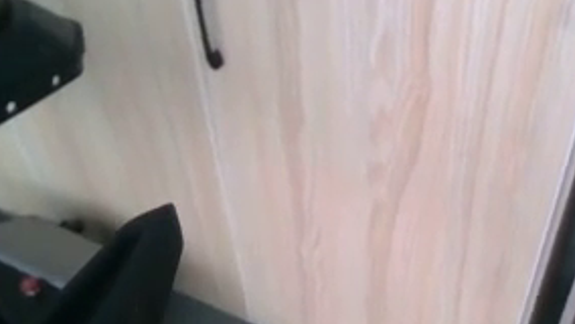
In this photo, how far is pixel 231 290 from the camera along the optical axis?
1093 mm

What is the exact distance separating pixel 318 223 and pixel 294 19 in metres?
0.284

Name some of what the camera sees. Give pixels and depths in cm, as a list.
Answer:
- cupboard door [395,98]: 69.4 cm

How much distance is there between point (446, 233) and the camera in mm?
768

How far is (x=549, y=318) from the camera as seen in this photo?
94.0 cm

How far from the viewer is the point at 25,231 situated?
44.14 inches

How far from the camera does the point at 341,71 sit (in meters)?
0.710

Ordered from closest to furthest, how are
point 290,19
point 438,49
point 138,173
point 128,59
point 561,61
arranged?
point 561,61
point 438,49
point 290,19
point 128,59
point 138,173

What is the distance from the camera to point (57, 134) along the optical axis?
1.068 meters

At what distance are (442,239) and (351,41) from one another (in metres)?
0.261

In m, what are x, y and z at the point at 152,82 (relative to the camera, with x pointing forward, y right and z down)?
(0.875, -0.163, -0.094)

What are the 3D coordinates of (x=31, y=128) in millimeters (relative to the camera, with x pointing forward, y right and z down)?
(1095, -388, -45)

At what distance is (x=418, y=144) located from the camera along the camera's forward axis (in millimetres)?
714

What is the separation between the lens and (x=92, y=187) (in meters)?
1.114

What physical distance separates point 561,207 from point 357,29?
0.280 m

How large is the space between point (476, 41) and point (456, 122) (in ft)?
0.305

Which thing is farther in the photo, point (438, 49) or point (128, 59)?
point (128, 59)

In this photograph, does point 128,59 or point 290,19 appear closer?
point 290,19
